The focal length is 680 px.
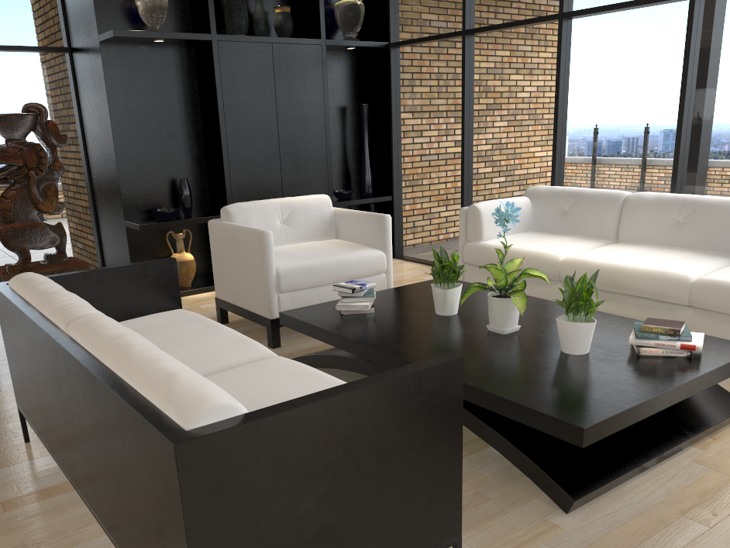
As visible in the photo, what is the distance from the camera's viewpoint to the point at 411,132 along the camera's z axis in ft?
22.0

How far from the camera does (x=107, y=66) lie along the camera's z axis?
553cm

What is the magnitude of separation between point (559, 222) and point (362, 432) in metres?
3.70

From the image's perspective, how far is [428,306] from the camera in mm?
3844

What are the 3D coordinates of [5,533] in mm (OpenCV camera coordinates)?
(-1283, 922, 2360)

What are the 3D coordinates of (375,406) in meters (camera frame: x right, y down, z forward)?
(0.03, 0.32, 1.65)

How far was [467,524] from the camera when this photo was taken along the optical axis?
2.32 metres

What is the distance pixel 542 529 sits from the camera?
2.27m

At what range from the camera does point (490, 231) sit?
4.88 m

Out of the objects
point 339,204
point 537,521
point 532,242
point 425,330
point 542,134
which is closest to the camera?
point 537,521

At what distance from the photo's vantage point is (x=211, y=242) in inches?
188

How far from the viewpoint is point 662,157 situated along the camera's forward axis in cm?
470

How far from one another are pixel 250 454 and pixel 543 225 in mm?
4023

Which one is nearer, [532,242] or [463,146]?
[532,242]

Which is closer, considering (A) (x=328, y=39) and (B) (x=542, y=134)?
(B) (x=542, y=134)

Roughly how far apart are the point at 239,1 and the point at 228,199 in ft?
5.24

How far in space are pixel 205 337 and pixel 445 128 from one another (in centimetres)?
405

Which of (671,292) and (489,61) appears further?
(489,61)

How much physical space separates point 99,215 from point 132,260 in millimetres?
768

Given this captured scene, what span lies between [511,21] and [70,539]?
16.0 feet

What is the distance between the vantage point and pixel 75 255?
6.39 metres

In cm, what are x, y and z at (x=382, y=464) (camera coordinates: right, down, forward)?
(4, 48, 170)

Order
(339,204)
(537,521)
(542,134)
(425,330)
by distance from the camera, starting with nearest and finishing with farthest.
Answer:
(537,521), (425,330), (542,134), (339,204)
